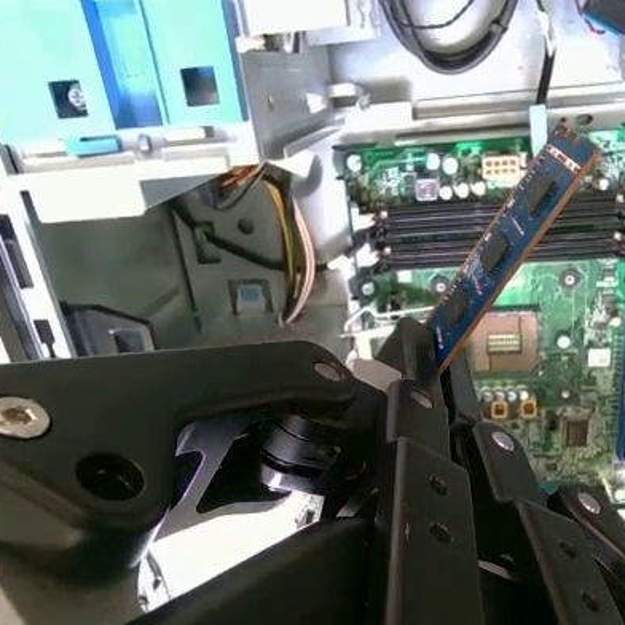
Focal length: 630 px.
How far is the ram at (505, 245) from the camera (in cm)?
13.8
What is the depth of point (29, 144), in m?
0.21
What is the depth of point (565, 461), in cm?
42.2
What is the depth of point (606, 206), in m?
0.34
